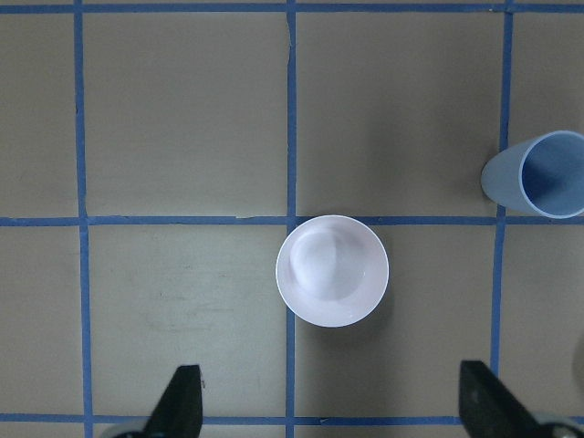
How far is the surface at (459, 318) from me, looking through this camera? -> 49.5 cm
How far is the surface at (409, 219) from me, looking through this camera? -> 48.8 cm
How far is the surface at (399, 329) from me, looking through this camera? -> 49.6 cm
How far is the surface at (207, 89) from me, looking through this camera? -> 48.0 cm
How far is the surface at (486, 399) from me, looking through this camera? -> 12.4 cm
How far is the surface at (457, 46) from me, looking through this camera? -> 47.5 cm
